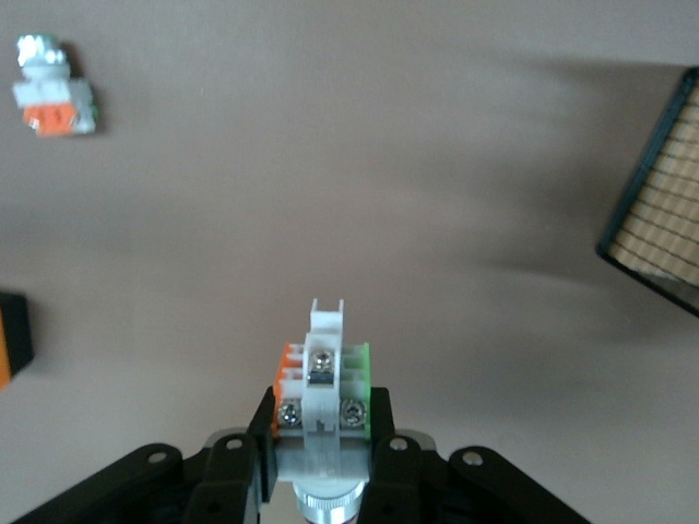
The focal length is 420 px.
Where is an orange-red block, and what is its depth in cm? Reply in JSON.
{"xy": [54, 92], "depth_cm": 29.1}
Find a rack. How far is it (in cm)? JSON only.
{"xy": [655, 229], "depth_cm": 32.7}
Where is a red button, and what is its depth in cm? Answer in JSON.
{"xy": [324, 382], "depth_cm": 12.5}
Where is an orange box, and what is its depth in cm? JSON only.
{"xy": [6, 347], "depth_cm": 36.6}
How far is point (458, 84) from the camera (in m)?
0.32
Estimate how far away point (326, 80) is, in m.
0.32
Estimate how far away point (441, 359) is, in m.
0.41
